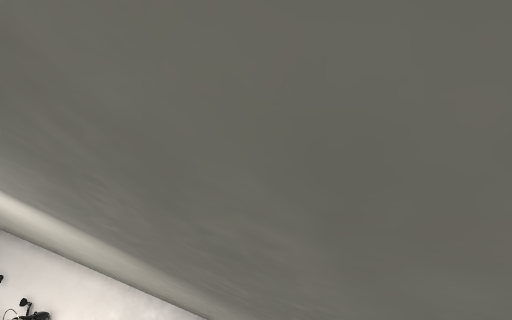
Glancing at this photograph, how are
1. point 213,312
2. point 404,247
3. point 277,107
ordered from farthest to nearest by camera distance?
1. point 213,312
2. point 404,247
3. point 277,107

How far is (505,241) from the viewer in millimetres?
155

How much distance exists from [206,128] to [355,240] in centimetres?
11.0

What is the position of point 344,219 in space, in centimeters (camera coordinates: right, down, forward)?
(4.7, 3.2, 19.5)

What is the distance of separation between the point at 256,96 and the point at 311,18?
0.042 meters

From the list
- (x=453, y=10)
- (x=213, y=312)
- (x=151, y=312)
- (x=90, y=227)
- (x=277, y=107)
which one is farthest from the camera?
(x=151, y=312)

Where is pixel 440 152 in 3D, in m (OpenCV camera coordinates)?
(0.063, -0.003, 0.125)

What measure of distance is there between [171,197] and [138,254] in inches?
13.26

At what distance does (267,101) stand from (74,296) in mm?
1196

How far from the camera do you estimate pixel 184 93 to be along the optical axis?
153mm

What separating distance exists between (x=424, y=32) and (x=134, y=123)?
14.9 cm

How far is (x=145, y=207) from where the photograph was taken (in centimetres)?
32.5

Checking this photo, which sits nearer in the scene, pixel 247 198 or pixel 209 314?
pixel 247 198

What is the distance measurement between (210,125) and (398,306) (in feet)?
0.723

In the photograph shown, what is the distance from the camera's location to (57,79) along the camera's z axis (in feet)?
0.609

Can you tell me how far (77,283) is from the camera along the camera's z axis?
44.27 inches

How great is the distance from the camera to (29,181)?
42.0 centimetres

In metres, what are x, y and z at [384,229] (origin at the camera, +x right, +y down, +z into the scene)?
(0.066, 0.035, 0.187)

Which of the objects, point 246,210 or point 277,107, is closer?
point 277,107

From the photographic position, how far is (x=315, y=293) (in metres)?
0.351

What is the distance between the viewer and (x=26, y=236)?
1.104 meters

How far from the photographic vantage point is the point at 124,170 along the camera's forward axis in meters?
0.263

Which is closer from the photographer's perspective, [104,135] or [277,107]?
[277,107]
